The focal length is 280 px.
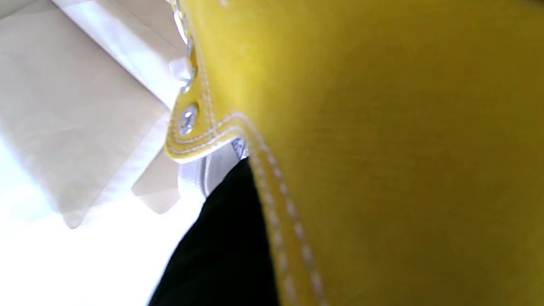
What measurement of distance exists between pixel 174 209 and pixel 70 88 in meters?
0.277

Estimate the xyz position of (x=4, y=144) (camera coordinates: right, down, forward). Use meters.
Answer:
(-0.426, -0.013, 0.462)

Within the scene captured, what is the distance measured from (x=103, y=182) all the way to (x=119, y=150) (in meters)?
0.056

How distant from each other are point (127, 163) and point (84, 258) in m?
0.169

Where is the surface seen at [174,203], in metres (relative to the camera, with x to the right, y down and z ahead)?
(-0.164, 0.085, 0.479)

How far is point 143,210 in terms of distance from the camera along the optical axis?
477mm

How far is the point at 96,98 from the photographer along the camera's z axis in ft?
1.627

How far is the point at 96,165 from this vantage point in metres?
0.475

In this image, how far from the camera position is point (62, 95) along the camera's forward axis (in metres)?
0.491

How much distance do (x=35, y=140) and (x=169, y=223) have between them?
253 millimetres

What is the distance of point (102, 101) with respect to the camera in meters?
0.496

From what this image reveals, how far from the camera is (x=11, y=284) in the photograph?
0.464 metres

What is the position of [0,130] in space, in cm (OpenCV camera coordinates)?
(-43.4, -3.6, 46.4)

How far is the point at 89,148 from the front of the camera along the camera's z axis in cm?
47.8

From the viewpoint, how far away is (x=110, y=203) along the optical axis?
1.546 feet

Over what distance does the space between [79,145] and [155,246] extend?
0.689 feet

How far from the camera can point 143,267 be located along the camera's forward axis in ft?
1.526

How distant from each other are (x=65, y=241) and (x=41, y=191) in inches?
3.52
